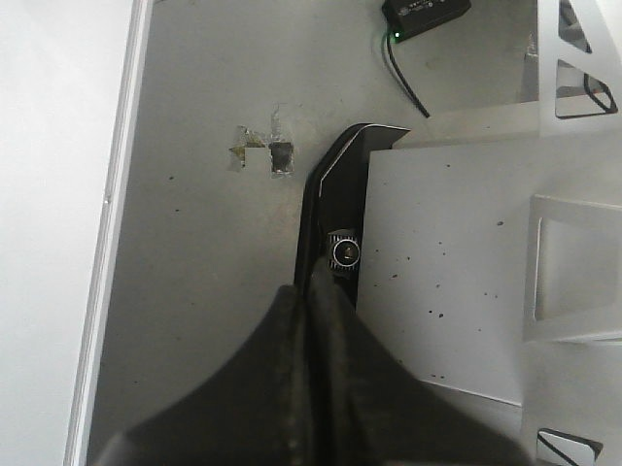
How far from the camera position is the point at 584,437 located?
0.431m

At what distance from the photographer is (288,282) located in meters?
1.005

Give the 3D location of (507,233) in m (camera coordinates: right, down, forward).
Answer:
(0.229, 0.026, 0.561)

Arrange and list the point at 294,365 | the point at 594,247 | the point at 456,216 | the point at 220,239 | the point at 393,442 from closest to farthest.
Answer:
1. the point at 393,442
2. the point at 294,365
3. the point at 594,247
4. the point at 456,216
5. the point at 220,239

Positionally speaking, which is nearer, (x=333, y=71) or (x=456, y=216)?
(x=456, y=216)

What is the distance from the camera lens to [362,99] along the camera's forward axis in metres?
1.091

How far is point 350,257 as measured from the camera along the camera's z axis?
85.6 centimetres

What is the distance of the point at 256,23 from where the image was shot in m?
1.053

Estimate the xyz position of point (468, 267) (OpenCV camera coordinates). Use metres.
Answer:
(0.200, 0.071, 0.608)

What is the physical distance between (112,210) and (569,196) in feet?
1.427

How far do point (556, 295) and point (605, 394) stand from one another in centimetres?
9.7

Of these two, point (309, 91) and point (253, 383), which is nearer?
point (253, 383)

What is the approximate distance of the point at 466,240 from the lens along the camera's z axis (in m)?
0.617

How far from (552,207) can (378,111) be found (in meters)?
0.668

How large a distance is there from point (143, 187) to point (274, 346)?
0.939 metres

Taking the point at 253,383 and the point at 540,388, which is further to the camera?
the point at 540,388

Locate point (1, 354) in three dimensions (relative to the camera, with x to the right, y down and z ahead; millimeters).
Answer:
(-173, 80, 267)

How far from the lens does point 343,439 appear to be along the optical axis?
7.0 cm

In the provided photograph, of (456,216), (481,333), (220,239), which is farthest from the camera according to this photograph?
(220,239)

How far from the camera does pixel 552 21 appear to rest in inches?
15.85

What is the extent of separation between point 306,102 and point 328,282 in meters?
0.980

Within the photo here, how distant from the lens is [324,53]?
1085mm

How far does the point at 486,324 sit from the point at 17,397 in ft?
1.566
